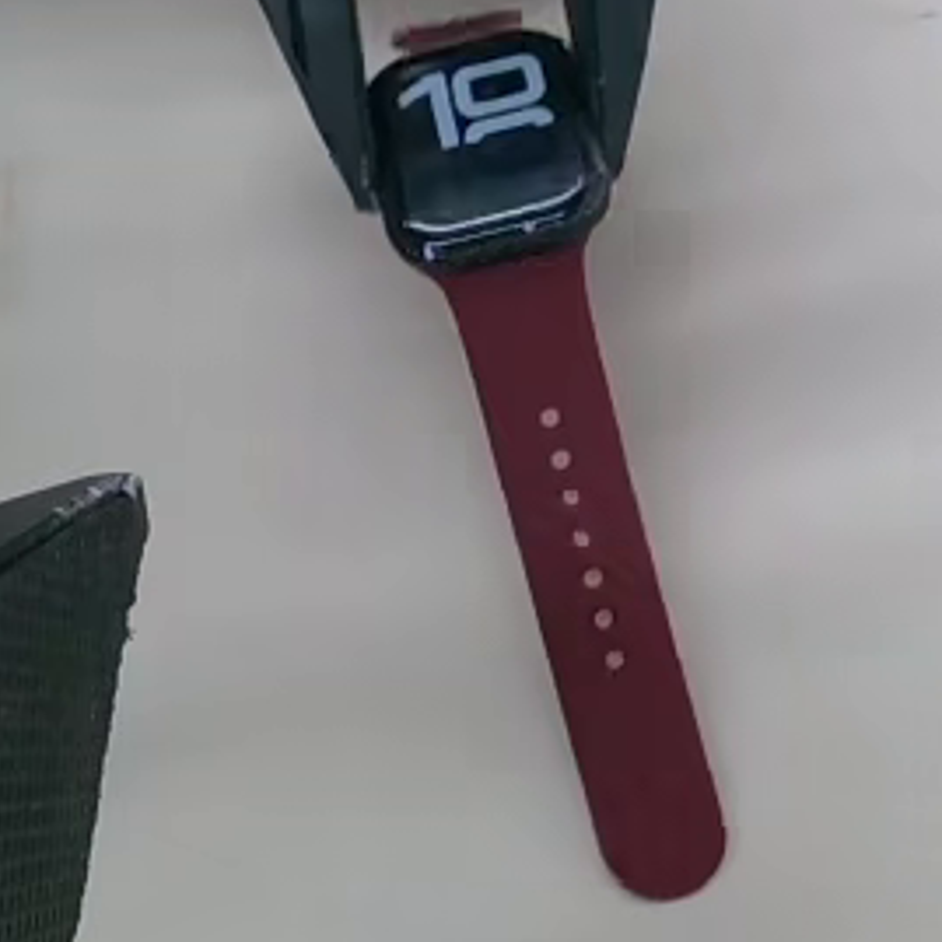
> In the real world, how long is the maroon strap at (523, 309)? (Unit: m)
approx. 0.096 metres
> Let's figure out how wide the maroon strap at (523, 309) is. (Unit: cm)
approx. 1.8 centimetres
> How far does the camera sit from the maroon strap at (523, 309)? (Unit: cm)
approx. 20.4 centimetres
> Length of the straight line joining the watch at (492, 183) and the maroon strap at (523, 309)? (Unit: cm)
approx. 1.9 centimetres
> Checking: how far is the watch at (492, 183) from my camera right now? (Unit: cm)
approx. 19.8 centimetres
